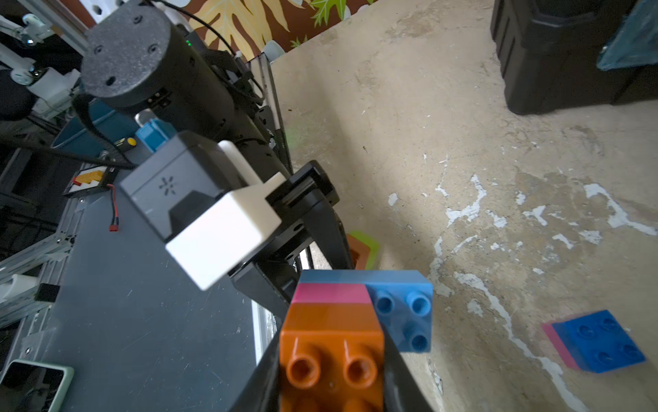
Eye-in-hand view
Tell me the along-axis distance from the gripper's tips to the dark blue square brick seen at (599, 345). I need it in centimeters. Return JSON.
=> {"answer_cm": 4.5}
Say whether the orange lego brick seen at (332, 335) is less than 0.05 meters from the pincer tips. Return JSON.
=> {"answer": true}
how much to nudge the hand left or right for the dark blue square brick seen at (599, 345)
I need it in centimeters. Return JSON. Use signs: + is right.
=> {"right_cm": 19.4}
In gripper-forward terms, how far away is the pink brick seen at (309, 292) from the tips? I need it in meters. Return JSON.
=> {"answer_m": 0.009}
